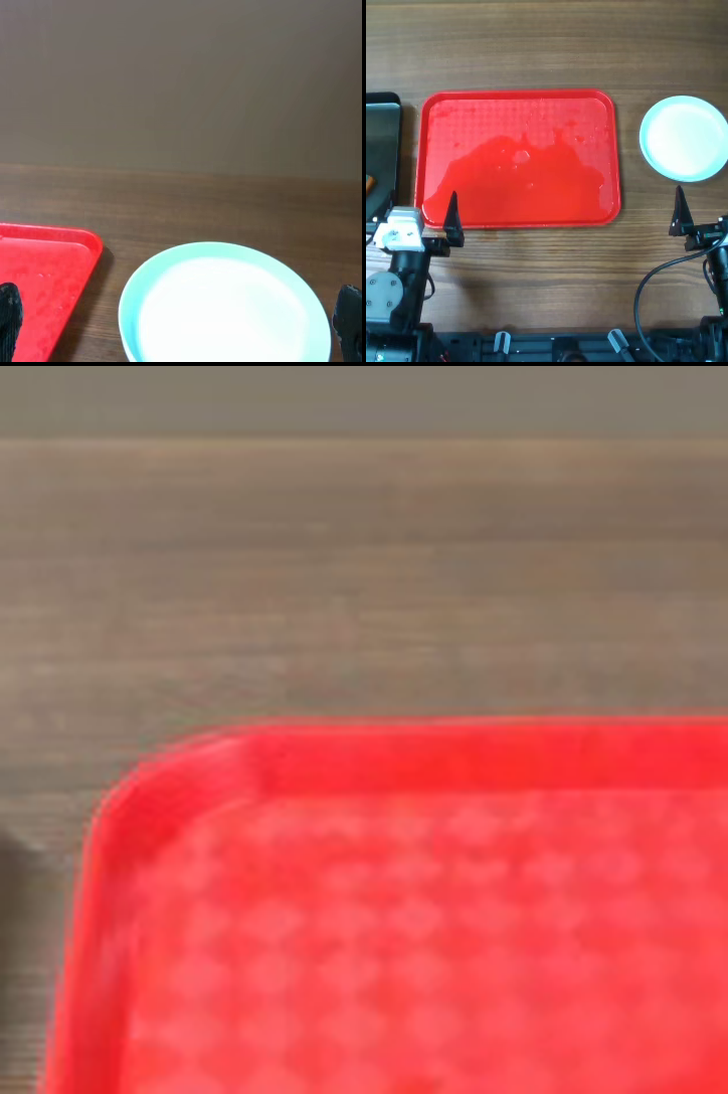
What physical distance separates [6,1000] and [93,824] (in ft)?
0.16

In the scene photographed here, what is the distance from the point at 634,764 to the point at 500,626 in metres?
0.09

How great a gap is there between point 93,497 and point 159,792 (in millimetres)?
203

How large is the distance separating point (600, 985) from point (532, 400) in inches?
12.60

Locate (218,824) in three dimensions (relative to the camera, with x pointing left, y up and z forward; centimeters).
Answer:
(3.7, -2.4, 39.3)

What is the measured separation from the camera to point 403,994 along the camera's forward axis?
13.50 inches

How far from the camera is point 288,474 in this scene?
574mm

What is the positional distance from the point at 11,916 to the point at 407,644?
0.16 meters

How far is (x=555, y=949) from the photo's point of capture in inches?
14.00

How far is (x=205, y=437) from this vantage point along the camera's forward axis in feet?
1.98

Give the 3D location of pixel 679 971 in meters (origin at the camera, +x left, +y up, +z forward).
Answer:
(-0.073, -0.056, 0.348)

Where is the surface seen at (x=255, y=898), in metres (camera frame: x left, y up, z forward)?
(0.026, -0.040, 0.370)

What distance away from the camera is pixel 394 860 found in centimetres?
38.1

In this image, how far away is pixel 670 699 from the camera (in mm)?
446

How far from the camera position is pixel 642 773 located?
1.331 ft

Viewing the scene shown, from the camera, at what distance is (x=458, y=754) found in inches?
15.91

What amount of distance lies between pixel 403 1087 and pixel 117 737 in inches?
5.98

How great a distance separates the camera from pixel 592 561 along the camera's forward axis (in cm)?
51.8
